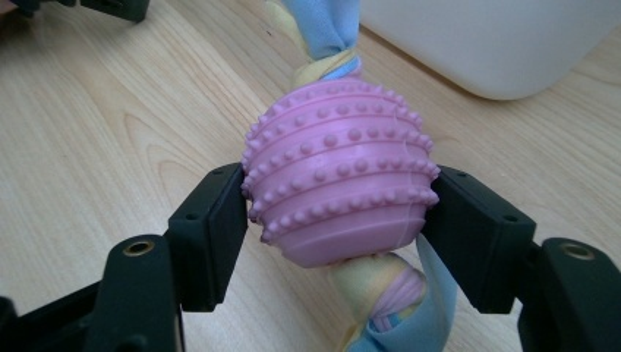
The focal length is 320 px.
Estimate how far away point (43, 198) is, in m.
0.182
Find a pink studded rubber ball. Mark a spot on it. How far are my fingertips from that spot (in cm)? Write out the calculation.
Where the fingertips would meet: at (335, 194), depth ~ 11.2 cm
Pink studded rubber ball: at (339, 167), depth ~ 7.4 cm
Forward = object depth - fingertip depth = 7.4 - 11.2 = -3.8 cm
Right of the fingertips ~ -0.2 cm
Down from the fingertips ~ -0.8 cm
Distance = sqrt(forward**2 + right**2 + down**2) = sqrt((-3.8)**2 + (-0.2)**2 + (-0.8)**2) = 3.9 cm
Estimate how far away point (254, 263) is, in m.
0.157
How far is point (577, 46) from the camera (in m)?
0.138
